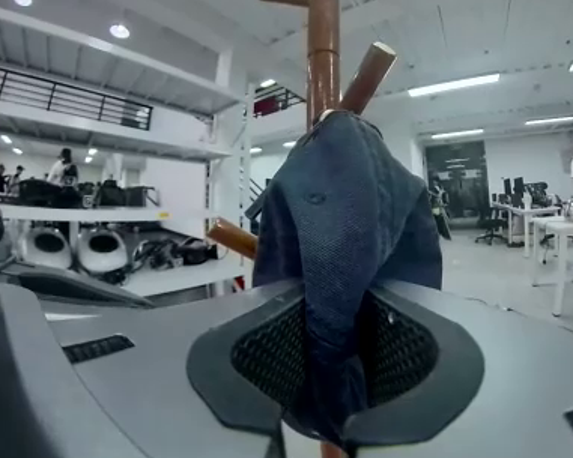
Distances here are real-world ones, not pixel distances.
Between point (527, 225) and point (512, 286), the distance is 125 cm.
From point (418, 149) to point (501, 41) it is 293 cm.
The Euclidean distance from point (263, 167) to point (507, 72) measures 502 cm.
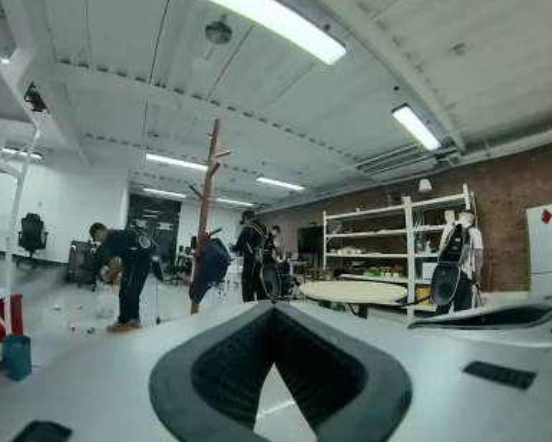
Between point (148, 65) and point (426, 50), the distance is 277 cm.
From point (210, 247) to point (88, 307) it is 319 cm.
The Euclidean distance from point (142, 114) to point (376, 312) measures 489 cm.
